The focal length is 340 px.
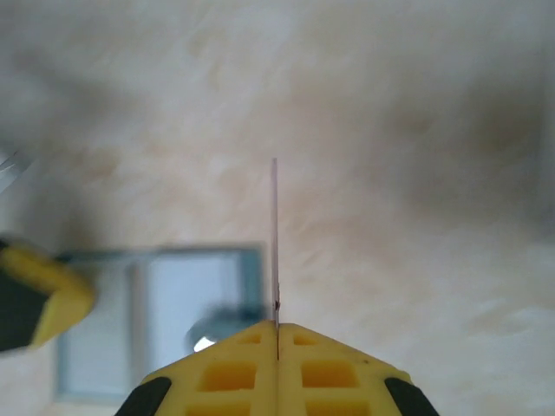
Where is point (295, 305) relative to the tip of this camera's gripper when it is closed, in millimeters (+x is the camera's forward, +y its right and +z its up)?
(117, 10, -22)

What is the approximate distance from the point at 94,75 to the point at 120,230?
11.8cm

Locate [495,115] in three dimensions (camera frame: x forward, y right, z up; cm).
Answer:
(18.2, 11.8, 5.2)

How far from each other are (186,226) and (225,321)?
68 mm

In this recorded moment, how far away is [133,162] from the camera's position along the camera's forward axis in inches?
9.54

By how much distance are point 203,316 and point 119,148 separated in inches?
5.29

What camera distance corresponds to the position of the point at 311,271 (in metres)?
0.208

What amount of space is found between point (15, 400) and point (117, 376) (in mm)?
102

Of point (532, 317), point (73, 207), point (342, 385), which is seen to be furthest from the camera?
point (73, 207)

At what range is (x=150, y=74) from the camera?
239mm

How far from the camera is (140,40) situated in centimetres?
24.2

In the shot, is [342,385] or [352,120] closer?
[342,385]

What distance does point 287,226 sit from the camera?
21.2 centimetres

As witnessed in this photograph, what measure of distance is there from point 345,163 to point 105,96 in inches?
7.19

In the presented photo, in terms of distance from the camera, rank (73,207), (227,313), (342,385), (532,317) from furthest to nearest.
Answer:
(73,207) → (227,313) → (532,317) → (342,385)

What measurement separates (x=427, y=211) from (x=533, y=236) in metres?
0.053

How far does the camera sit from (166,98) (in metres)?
0.236

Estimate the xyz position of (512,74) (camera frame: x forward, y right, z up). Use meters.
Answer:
(0.180, 0.126, 0.073)

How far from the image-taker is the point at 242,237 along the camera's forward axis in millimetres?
220

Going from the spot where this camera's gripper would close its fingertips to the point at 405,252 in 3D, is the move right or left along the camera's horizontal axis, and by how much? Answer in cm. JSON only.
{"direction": "right", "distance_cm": 7.2}

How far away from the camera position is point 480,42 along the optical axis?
0.604 feet

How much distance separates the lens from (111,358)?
245 mm

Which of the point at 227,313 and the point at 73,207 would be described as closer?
the point at 227,313

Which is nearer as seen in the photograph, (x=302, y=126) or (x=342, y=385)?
(x=342, y=385)

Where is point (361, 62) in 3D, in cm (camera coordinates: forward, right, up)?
(20.1, 5.0, 8.8)

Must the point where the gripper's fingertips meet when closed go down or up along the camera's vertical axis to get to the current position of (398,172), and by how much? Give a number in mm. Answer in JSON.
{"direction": "up", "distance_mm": 58}

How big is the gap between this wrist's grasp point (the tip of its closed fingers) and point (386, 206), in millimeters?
126
